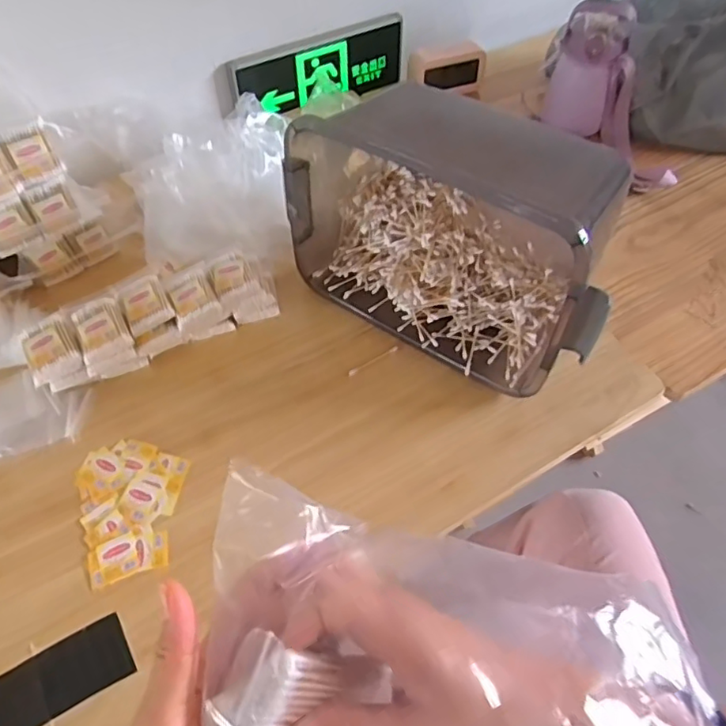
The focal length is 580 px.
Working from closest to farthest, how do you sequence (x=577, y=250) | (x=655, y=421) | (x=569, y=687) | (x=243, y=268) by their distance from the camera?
(x=569, y=687) → (x=577, y=250) → (x=243, y=268) → (x=655, y=421)

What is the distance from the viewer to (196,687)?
257 mm

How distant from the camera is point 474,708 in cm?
25.6

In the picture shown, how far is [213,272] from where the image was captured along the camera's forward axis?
2.429 feet

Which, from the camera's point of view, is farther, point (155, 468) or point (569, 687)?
point (155, 468)

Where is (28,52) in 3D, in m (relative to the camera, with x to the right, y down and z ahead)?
(-0.509, -0.472, 0.880)

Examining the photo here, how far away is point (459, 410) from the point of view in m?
0.690

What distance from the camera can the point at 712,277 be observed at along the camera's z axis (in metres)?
0.838

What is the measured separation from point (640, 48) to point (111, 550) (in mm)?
1183

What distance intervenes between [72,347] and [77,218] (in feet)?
0.671

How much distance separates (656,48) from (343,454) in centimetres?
96.0

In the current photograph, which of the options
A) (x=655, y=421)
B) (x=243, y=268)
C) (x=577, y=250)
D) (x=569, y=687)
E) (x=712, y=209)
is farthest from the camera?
(x=655, y=421)

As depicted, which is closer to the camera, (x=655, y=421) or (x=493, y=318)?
(x=493, y=318)

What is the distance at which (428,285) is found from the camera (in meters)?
0.750

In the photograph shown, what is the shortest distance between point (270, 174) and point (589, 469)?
867 millimetres

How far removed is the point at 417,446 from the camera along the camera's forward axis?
675 mm

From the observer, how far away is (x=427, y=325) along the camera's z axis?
2.460 ft

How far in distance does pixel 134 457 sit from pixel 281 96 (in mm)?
708

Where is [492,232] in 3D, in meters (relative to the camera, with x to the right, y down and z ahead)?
(0.178, -0.180, 0.796)

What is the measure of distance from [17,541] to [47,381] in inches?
7.13

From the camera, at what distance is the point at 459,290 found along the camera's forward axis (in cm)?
75.6

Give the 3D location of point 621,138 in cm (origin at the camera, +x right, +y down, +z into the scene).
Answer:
(45.8, -39.9, 102.4)

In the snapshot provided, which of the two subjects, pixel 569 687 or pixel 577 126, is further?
pixel 577 126
